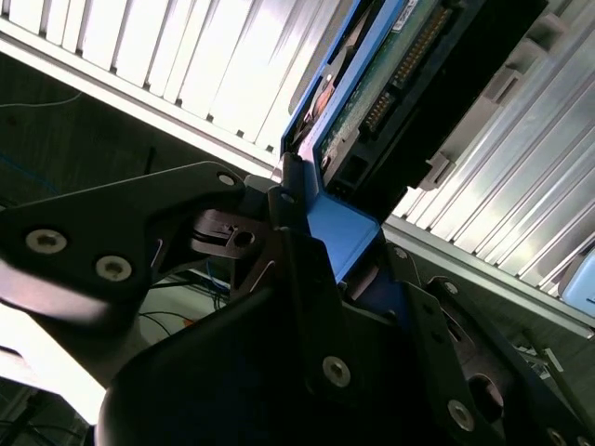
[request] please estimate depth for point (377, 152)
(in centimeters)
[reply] About 12.6 centimeters.
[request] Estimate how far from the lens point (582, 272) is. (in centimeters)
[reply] About 47.3 centimeters from the camera.
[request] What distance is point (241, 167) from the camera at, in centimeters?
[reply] The camera is 46.6 centimeters from point (241, 167).
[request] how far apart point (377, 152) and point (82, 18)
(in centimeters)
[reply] Around 42.4 centimeters, point to point.
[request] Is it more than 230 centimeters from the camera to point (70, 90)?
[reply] No
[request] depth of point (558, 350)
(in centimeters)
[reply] It's roughly 168.0 centimeters from the lens.
